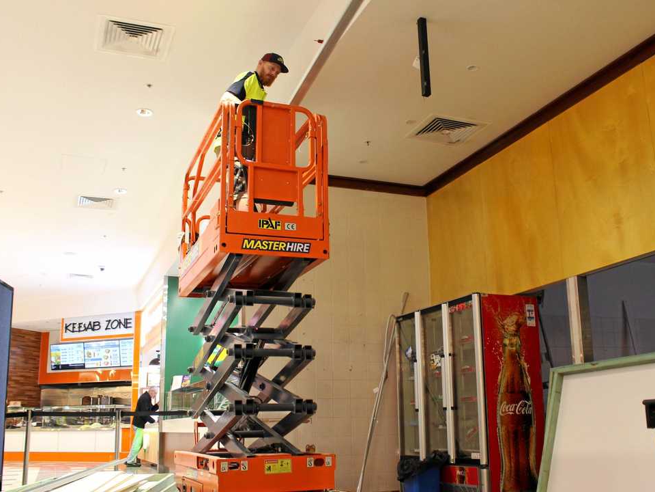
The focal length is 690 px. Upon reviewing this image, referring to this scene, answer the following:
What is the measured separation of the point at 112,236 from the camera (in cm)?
1296

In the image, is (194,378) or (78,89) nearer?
(78,89)

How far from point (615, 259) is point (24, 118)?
257 inches

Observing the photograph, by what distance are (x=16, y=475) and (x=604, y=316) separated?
28.3ft

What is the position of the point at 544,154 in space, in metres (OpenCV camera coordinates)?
(2.24, -0.94, 6.99)

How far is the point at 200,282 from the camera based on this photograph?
556cm

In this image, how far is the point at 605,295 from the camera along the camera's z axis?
6885 millimetres

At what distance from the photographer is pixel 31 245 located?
43.9 feet

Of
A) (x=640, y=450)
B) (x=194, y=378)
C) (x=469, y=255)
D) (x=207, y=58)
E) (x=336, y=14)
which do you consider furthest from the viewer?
(x=194, y=378)

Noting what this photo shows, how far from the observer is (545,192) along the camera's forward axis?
692 cm

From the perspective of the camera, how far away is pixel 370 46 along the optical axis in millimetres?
5891

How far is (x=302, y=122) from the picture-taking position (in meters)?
7.37

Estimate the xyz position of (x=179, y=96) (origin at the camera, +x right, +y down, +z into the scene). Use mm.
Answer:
(-1586, -1613, 7499)

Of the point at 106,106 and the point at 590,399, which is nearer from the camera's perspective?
the point at 590,399

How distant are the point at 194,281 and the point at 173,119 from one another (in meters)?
3.08

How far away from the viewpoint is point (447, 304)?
7.35m

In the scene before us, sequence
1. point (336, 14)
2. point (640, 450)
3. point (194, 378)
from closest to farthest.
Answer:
point (640, 450)
point (336, 14)
point (194, 378)

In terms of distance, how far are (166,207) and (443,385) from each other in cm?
591

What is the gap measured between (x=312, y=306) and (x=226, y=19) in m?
2.73

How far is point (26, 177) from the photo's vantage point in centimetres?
985

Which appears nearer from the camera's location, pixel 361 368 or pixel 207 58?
pixel 207 58

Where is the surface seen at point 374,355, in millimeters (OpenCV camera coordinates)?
(596, 1370, 8566)

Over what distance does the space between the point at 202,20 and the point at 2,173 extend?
16.2 ft
